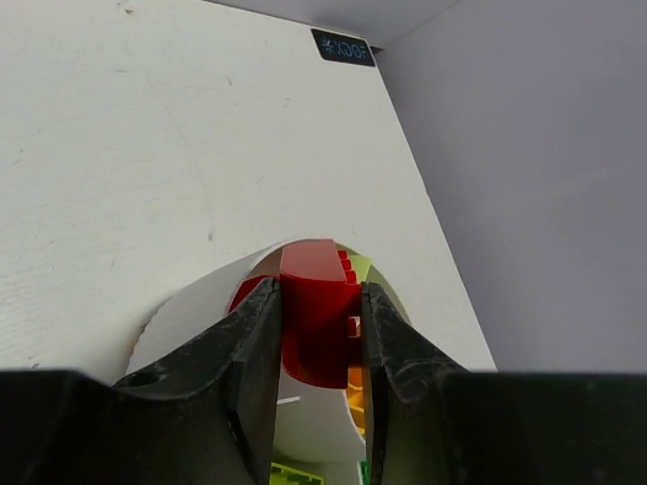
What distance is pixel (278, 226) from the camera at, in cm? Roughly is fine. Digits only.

36

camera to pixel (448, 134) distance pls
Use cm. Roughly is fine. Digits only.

60

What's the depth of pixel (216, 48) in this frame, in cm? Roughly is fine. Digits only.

37

